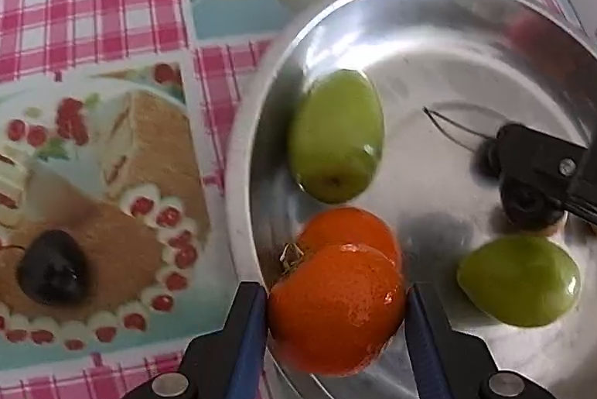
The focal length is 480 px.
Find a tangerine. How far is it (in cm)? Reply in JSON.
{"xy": [336, 307], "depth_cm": 10.8}
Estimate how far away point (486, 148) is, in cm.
23.2
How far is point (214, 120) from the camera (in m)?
0.198
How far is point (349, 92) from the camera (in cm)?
18.3
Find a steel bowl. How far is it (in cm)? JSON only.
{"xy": [465, 49], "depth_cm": 24.3}
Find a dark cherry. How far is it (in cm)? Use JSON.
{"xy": [52, 273], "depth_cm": 14.2}
